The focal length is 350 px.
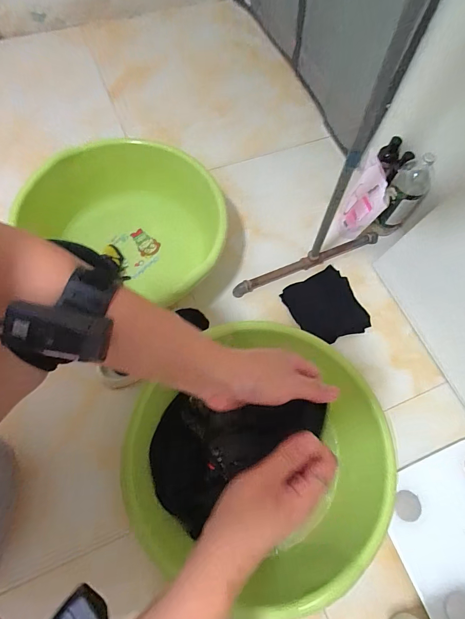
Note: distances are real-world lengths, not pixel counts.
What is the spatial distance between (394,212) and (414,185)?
0.238ft

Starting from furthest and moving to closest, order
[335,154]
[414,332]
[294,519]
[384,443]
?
[335,154]
[414,332]
[384,443]
[294,519]

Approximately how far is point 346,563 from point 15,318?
58.1 centimetres

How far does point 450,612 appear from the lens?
62.7 centimetres

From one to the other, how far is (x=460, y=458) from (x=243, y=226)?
71.5 centimetres

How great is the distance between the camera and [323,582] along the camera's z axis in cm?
52.5

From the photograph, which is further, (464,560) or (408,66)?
(408,66)

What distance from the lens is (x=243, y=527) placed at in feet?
0.858

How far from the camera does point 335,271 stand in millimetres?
881

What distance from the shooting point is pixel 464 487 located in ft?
2.362

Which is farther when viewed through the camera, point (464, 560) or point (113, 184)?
point (113, 184)

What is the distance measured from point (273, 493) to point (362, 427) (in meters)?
0.426

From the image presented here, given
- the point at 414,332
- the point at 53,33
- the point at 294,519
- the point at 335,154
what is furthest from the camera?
the point at 53,33

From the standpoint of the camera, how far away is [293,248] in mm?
946

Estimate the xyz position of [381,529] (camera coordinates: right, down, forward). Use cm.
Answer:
(23.8, 35.2, 55.6)

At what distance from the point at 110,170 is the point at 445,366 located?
3.154 ft

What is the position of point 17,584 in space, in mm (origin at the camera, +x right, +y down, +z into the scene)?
(-387, 497, 629)

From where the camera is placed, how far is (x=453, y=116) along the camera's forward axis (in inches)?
30.85

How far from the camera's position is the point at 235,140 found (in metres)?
1.144

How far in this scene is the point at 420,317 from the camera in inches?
33.34

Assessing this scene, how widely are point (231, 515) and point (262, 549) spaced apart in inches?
1.22

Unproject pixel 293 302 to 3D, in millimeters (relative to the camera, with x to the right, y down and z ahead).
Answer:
(151, -18, 860)

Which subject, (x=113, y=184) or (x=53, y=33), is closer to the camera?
(x=113, y=184)
